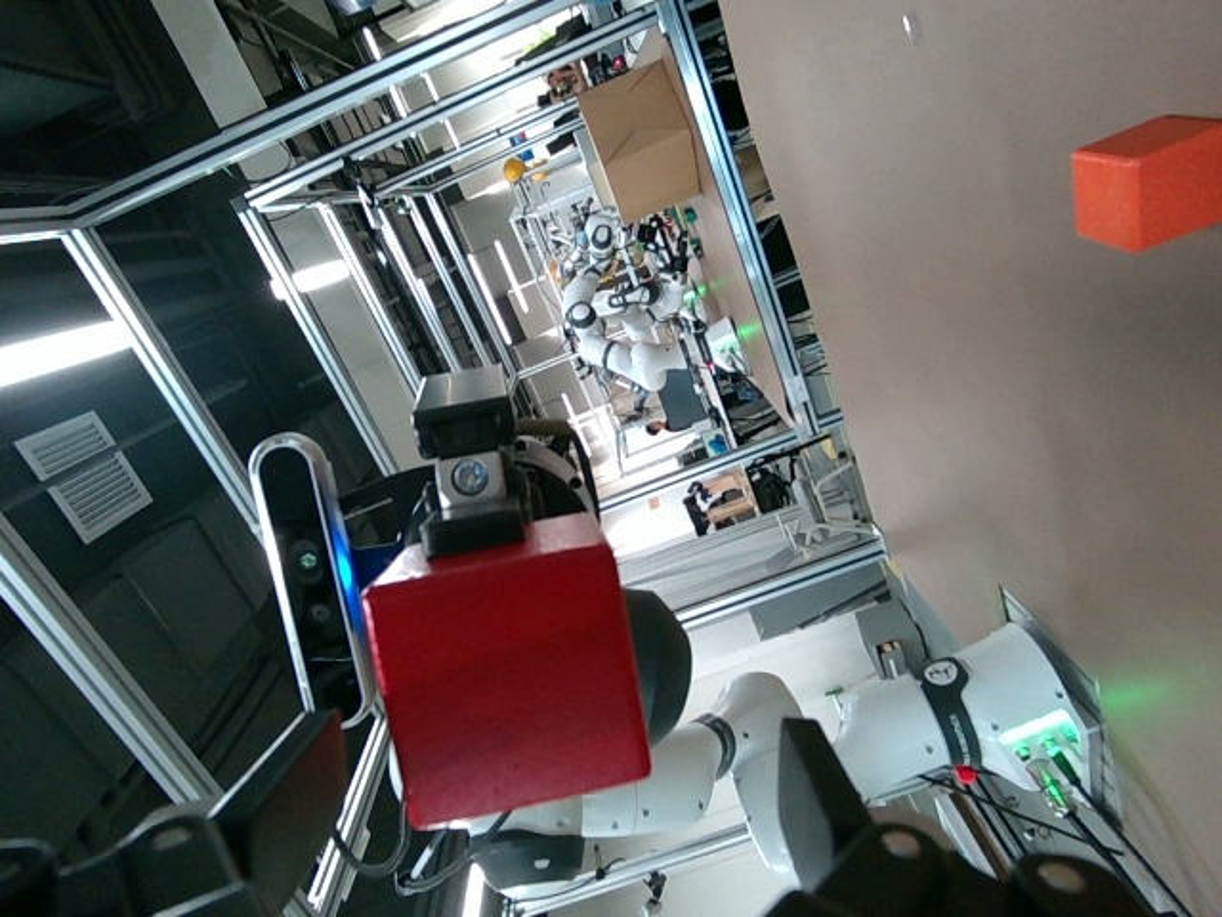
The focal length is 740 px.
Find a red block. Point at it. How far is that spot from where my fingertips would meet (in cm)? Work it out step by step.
Where the fingertips would meet: at (567, 730), depth: about 16.4 cm
Red block: at (503, 644), depth: about 15.2 cm
Forward = object depth - fingertip depth = 15.2 - 16.4 = -1.2 cm
Right of the fingertips: about -1.2 cm
Down from the fingertips: about -2.2 cm
Distance = sqrt(forward^2 + right^2 + down^2) = sqrt((-1.2)^2 + (-1.2)^2 + (-2.2)^2) = 2.8 cm
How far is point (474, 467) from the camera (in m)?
0.196
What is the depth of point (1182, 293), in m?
0.429
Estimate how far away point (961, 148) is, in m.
0.615
